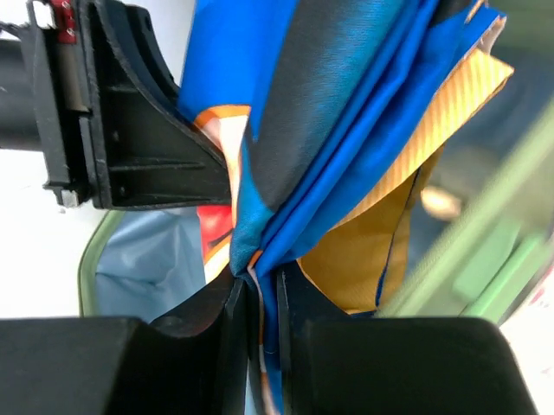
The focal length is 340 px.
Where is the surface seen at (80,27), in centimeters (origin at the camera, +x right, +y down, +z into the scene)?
(-8.6, -7.9, 14.6)

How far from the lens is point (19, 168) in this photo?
45.5 cm

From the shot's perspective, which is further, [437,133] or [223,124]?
[223,124]

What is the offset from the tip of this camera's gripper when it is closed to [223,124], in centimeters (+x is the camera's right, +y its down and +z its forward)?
(-2.0, -5.9, 1.0)

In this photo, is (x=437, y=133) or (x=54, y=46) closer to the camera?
(x=437, y=133)

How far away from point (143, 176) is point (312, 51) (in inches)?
5.16

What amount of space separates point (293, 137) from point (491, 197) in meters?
0.108

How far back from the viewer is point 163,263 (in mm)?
516

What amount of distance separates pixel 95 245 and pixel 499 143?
50.0 centimetres

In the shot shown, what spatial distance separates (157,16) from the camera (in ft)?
1.528

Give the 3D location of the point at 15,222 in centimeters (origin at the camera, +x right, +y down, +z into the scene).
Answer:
(-37.3, 1.8, 47.9)

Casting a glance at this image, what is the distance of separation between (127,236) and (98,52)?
1.300ft

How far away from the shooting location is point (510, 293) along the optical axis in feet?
0.568

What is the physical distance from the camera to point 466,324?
0.033 meters

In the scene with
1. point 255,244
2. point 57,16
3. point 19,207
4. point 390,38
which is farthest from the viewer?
point 19,207

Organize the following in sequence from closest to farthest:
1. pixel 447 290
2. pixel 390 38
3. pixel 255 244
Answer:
pixel 390 38 → pixel 255 244 → pixel 447 290

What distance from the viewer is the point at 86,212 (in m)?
0.527

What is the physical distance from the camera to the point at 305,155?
93mm

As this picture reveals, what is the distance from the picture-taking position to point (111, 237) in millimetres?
497

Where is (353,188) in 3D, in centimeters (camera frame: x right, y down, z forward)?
(2.2, -0.7, 10.3)

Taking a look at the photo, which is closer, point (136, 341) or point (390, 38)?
point (136, 341)

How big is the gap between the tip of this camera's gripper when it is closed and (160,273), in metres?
0.410

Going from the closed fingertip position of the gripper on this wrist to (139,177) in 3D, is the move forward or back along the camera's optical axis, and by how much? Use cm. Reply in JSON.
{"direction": "forward", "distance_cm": 3.7}

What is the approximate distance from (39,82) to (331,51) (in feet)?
0.449

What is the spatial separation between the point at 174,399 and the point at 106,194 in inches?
6.23

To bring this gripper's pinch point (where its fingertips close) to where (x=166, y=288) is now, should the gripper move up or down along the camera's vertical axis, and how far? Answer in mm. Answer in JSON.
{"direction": "down", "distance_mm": 96}

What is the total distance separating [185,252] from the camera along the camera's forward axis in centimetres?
49.6
